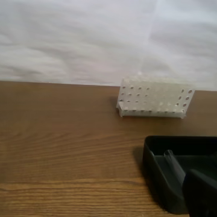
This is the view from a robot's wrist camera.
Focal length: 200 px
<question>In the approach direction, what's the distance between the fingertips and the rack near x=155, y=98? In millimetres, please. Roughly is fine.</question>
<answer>approximately 382mm</answer>
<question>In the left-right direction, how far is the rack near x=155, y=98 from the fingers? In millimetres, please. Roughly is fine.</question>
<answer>right by 162mm</answer>
